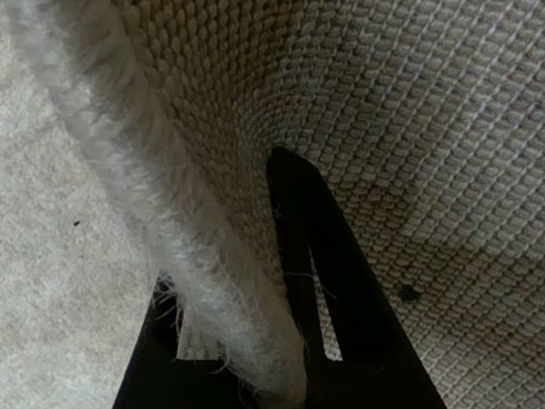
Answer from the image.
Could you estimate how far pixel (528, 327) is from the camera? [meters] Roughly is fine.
approx. 0.16 metres
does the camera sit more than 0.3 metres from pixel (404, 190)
no
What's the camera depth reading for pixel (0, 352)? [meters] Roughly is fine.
approx. 0.28 metres
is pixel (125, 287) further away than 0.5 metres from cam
no
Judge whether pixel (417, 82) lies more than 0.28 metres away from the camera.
no
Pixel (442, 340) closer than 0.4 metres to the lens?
yes
